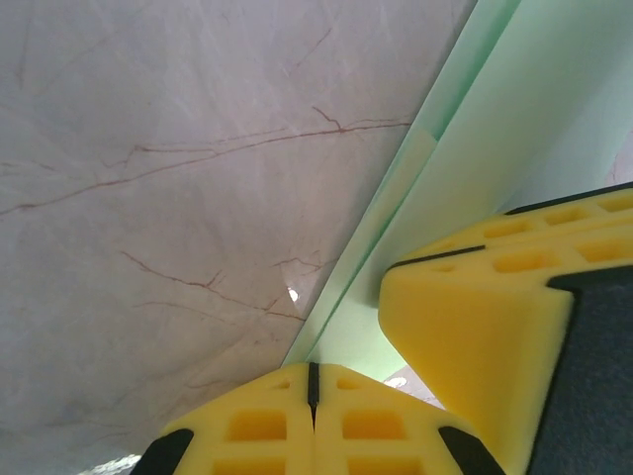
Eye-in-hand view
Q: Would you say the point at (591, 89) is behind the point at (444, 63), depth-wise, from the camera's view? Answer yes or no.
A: Yes.
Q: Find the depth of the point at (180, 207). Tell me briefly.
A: Looks like 7 centimeters.
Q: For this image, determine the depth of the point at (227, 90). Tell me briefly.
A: It's 6 centimeters away.
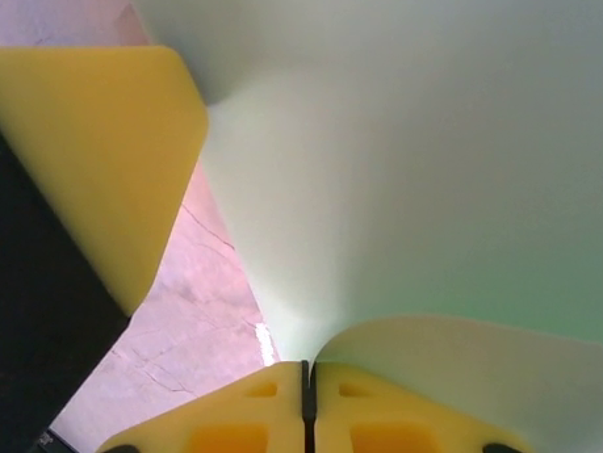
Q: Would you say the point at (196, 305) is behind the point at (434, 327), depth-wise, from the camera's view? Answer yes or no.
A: Yes.
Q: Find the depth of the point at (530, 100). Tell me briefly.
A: Looks like 6 centimeters.
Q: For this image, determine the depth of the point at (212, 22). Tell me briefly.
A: It's 8 centimeters away.
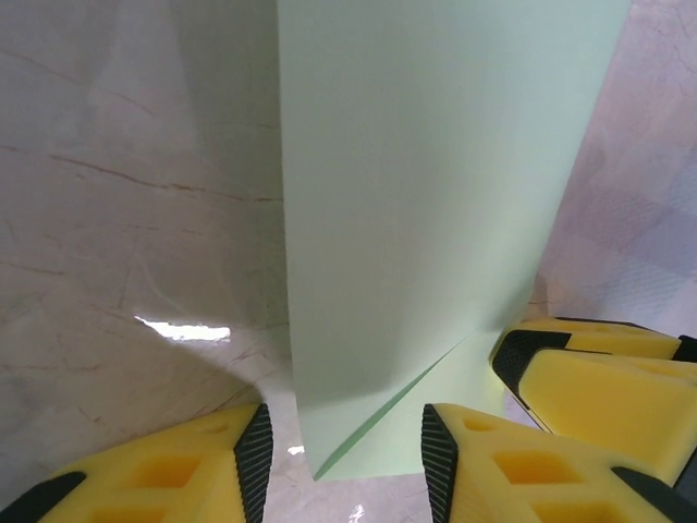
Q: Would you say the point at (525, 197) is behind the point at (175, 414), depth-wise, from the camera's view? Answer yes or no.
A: Yes.
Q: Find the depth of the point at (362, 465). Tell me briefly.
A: Looks like 12 centimeters.
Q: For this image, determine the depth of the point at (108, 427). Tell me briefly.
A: It's 7 centimeters away.
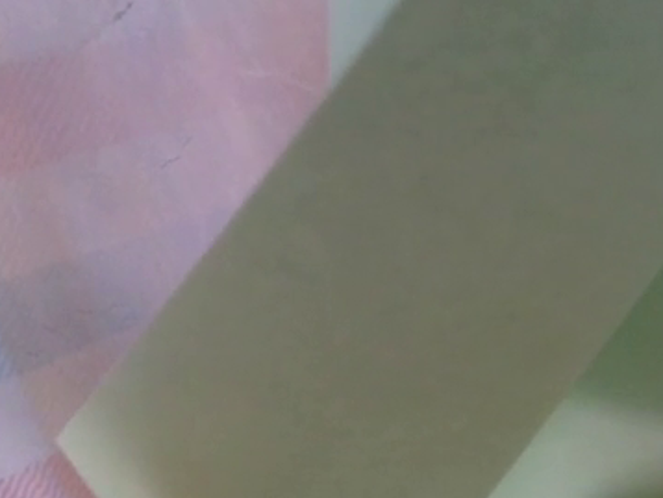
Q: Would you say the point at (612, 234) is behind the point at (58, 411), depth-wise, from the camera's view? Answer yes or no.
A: No.
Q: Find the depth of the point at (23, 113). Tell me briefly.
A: Looks like 20 centimeters.
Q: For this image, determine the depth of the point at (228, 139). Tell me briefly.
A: It's 12 centimeters away.
